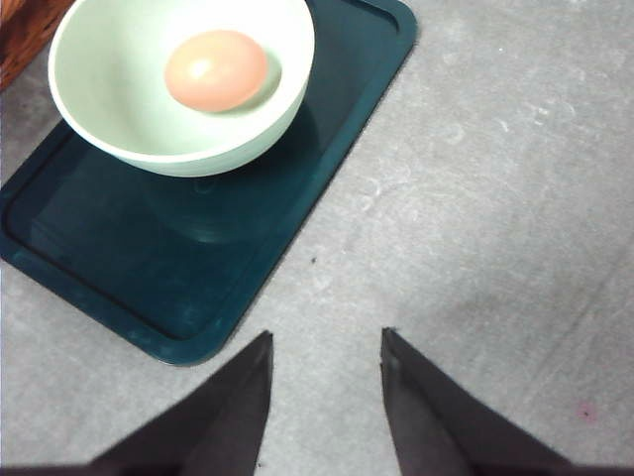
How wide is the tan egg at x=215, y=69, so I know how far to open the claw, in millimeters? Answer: 58 mm
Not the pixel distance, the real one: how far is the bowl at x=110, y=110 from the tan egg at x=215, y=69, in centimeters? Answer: 6.4 cm
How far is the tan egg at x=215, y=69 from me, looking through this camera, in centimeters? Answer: 24.6 cm
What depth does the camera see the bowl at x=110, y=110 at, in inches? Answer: 10.0 in
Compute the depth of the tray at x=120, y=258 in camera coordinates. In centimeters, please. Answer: 25.3 cm
